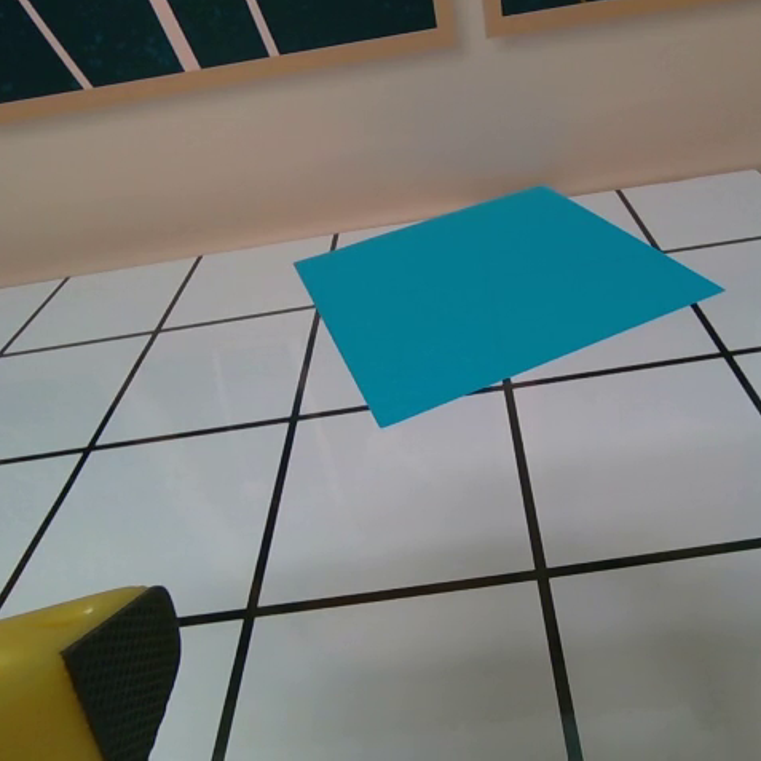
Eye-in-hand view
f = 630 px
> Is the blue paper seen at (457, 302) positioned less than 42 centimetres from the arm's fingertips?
yes
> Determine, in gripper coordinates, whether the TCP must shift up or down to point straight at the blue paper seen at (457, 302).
down
